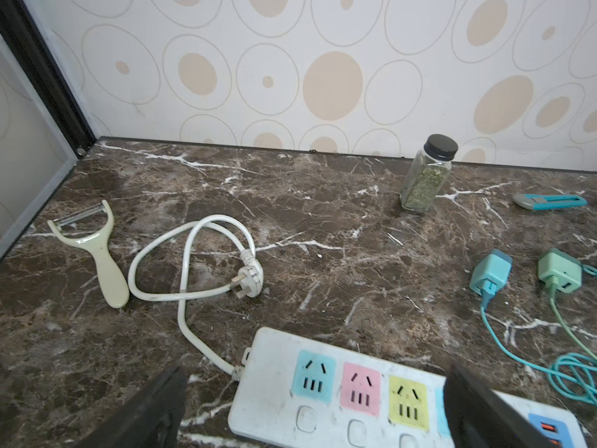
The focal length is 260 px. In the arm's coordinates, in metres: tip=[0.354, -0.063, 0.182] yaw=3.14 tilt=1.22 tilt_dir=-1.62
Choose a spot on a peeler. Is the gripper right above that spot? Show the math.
Peeler: pixel (100, 250)
Where the gripper would land: (286, 440)
Offset right in the image ≈ -0.225 m
Offset up in the image ≈ 0.169 m
Image right, in the arm's axes = (cos(yaw), sin(yaw)) = (cos(3.14), sin(3.14)) = (-1.000, 0.002)
Image up, in the arm's axes = (-sin(yaw), cos(yaw)) = (-0.002, -1.000)
Move = offset right × image right + offset up × image up = -0.225 × (-1.000, 0.002) + 0.169 × (-0.002, -1.000) = (0.225, -0.169) m
Target = tip + move = (0.354, -0.063) + (0.225, -0.169) = (0.579, -0.232) m
Distance to move = √(0.225² + (-0.169)²) = 0.281 m
Lined up (within 0.02 m)? 0.281 ≥ 0.02, so no
